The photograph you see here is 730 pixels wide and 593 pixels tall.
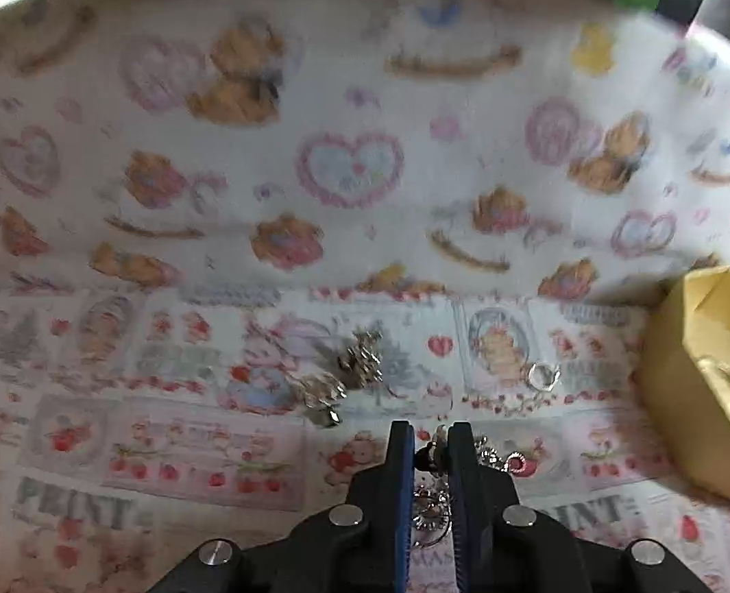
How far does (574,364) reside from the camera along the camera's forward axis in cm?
16.8

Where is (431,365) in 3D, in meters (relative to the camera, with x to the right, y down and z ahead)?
(0.026, 0.028, 0.165)

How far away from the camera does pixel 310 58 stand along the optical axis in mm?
109

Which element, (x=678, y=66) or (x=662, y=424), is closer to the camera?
(x=678, y=66)

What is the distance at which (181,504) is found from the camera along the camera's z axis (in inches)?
4.59

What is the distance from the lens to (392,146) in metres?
0.135

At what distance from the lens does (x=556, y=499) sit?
0.421ft

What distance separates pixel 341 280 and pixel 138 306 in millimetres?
92

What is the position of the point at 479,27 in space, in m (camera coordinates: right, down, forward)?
(0.030, -0.079, 0.101)

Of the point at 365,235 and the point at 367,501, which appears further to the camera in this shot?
the point at 365,235

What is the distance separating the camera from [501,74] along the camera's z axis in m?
0.112

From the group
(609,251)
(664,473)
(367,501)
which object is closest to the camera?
(367,501)

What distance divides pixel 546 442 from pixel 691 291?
4.84 inches

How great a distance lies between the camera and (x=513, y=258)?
0.575ft

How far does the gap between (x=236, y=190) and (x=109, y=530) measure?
0.126 m

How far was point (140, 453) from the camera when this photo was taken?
0.126m

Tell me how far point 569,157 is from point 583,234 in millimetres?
42

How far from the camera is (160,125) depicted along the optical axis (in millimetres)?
120

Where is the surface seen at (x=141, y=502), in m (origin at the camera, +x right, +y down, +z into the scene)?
(-0.077, 0.066, 0.114)

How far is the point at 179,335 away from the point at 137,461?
54 millimetres

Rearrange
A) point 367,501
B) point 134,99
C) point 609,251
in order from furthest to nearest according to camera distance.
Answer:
1. point 609,251
2. point 134,99
3. point 367,501

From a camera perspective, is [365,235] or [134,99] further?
[365,235]

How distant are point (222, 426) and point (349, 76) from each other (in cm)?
12.2
